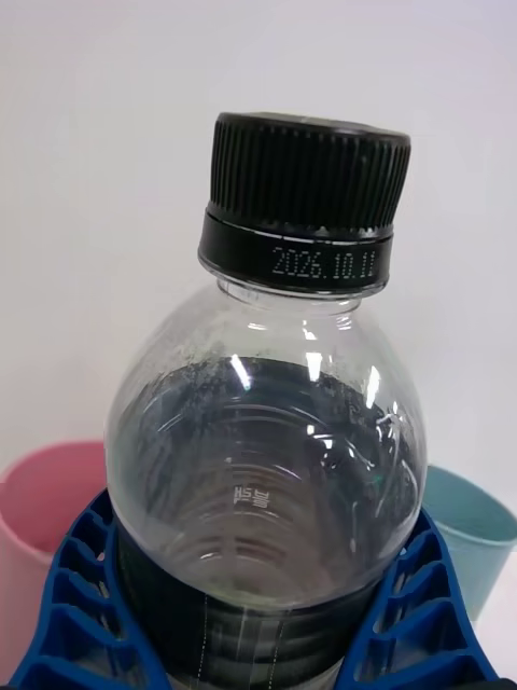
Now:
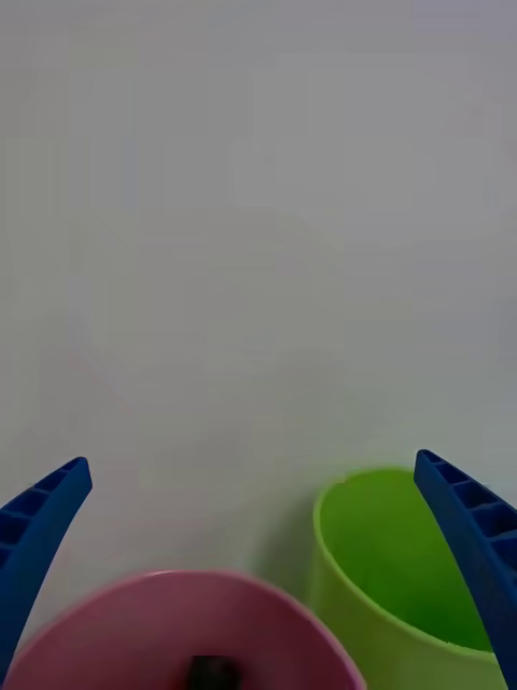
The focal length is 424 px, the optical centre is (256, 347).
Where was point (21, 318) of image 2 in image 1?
[53, 290]
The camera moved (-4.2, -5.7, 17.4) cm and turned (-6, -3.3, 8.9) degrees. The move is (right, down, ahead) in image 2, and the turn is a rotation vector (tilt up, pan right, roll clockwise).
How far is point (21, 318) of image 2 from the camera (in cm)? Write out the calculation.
Same point in image 1: (53, 290)
Lens distortion: small
Without the rotation = (53, 290) rotated by (6, 3.3, -8.9) degrees = (70, 276)
Disparity in x = 70 − 21 = 49 px
Pixels from centre = 70 − 256 = -186 px
Depth = (focal length × move right − pixels from centre × move ahead) / disparity = (424 × (-4.2) − (-186) × 17.4) / 49 = (-1780.8 − (-3236.4)) / 49 = 1455.6 / 49 = 29.7 cm
